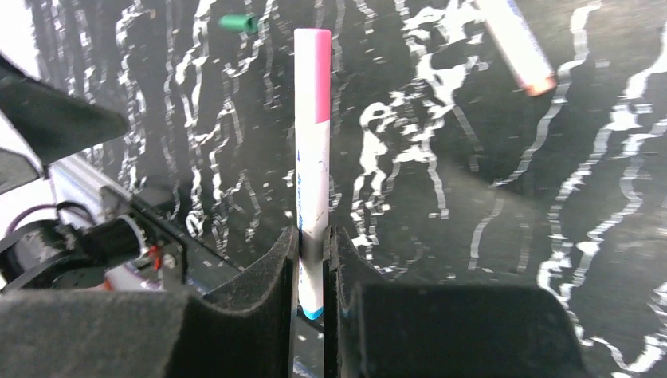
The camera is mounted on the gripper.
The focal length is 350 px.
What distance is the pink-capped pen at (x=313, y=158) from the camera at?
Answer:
0.127 m
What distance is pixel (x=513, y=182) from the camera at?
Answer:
0.201 m
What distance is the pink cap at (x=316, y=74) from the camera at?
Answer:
0.115 m
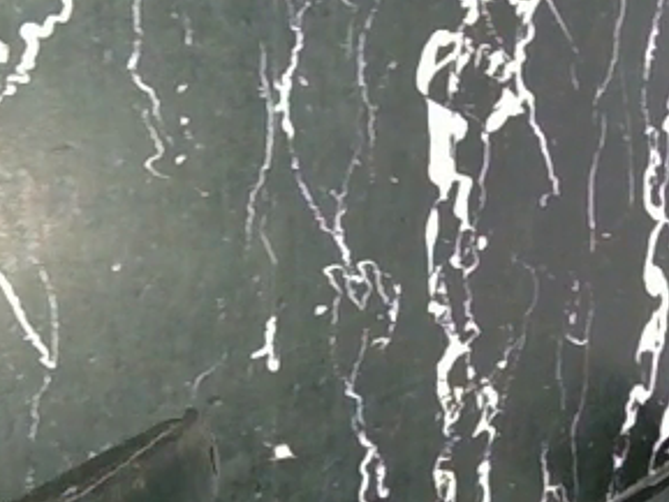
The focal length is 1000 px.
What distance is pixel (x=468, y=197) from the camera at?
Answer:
0.327 m
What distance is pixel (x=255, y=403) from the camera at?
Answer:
0.284 m
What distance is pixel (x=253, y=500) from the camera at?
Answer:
0.292 m
